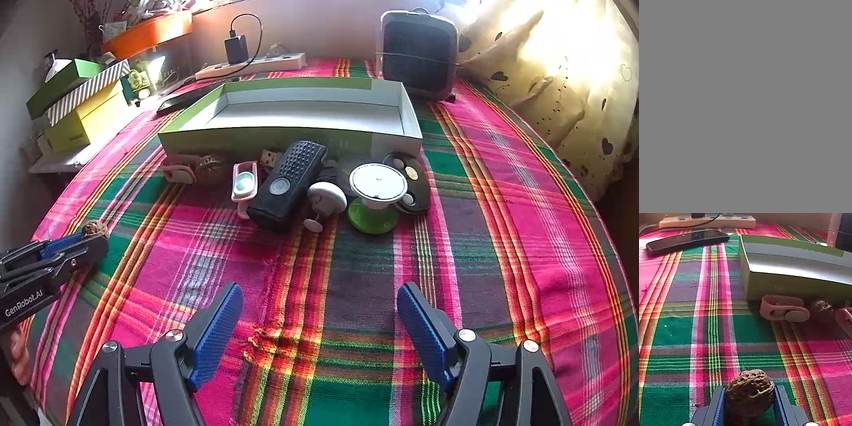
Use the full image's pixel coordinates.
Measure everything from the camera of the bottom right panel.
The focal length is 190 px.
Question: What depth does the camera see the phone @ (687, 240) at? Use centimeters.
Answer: 30.1 cm

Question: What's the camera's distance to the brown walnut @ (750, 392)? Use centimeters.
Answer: 10.5 cm

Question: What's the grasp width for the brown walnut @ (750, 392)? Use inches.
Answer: 1.1 in

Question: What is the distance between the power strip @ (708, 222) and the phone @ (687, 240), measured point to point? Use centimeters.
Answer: 15.0 cm

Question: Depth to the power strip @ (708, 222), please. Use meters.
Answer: 0.398 m

